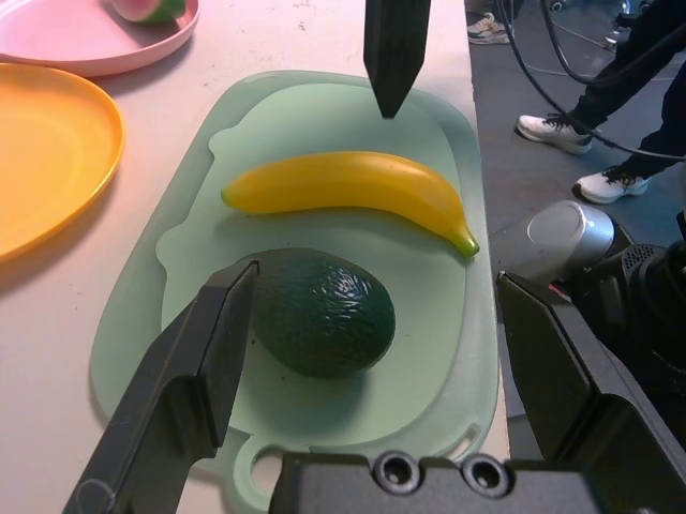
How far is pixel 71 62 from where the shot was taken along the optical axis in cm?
32.0

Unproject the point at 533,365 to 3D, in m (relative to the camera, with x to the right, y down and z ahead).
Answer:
(0.046, 0.026, 0.101)

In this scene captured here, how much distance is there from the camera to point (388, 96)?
20.4 cm

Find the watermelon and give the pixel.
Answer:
(149, 8)

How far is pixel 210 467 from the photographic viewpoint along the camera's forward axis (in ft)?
0.59

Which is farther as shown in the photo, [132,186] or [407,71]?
[132,186]

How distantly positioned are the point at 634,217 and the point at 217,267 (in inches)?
61.97

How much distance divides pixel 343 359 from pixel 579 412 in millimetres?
100

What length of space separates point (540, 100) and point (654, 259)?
5.399 feet

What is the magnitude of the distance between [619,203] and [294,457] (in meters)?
1.69

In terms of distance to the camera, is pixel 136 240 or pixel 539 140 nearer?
pixel 136 240

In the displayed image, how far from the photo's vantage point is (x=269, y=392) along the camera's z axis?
0.20m

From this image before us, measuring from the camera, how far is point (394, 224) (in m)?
0.27

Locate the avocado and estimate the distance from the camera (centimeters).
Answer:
(318, 314), 16.6 centimeters

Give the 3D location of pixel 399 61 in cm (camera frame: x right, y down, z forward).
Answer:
(2.6, -9.1, 19.3)

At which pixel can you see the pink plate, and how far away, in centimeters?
(64, 48), 37.1 centimeters

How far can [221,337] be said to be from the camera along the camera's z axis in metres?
0.09

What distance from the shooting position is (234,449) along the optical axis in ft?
0.60

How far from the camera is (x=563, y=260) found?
49.1 centimetres

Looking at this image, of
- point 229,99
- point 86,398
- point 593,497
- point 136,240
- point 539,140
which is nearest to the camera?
point 593,497
